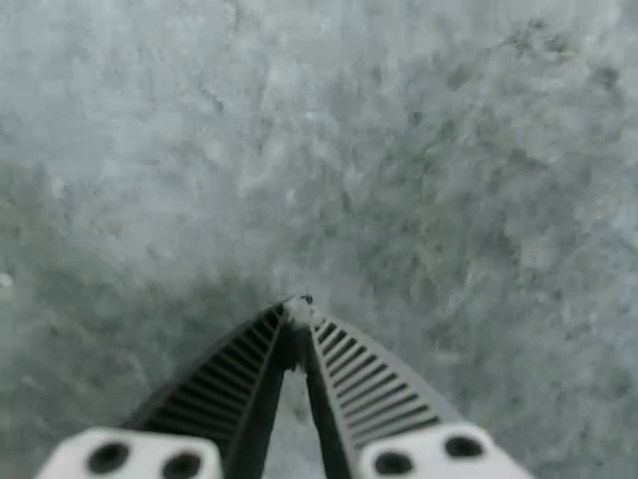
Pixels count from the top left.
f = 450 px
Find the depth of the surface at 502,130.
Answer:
15.0 cm
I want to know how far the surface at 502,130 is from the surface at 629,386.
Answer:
8.7 cm
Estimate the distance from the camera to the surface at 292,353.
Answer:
12.1 cm
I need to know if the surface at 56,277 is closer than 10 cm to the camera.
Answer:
no
